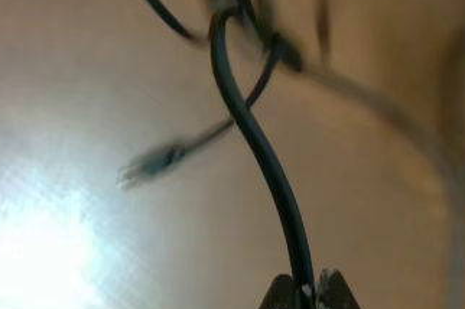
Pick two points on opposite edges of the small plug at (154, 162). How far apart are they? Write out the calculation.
True size ≈ 4.3 cm
Opposite edges: (119, 182), (186, 145)
Size in pixels = √((186 - 119)² + (182 - 145)²) = 77 px
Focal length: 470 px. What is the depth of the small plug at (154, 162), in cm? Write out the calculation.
Distance from the camera = focal length · true size / size in pixels = 470 · 4.3 / 77 = 26.2 cm
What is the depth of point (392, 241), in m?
0.293
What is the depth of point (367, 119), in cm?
28.5
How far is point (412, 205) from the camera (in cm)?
29.4
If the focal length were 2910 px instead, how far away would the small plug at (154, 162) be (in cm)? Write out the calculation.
Distance from the camera = focal length · true size / size in pixels = 2910 · 4.3 / 77 = 162.5 cm
